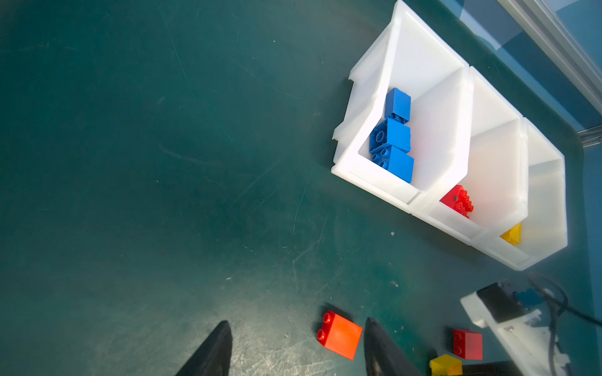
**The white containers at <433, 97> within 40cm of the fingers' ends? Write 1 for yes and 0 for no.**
1

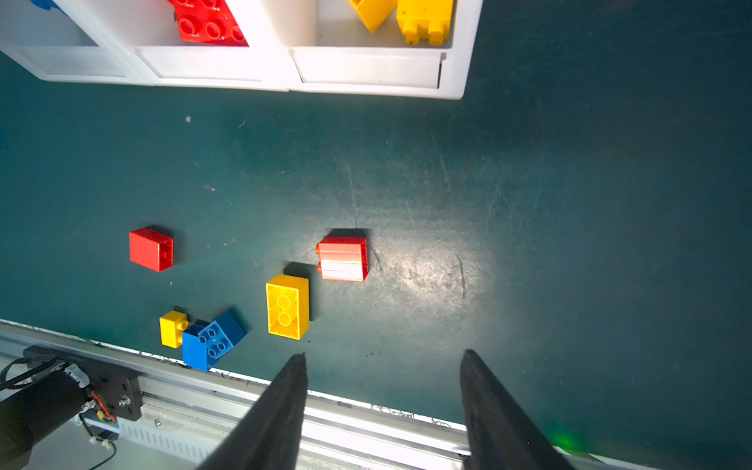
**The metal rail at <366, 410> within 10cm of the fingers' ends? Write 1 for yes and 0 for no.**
0

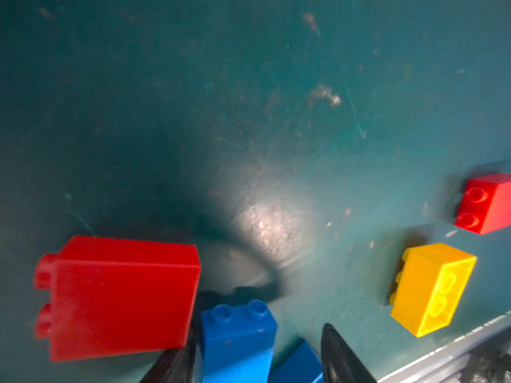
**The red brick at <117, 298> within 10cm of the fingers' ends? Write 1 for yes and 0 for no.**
1

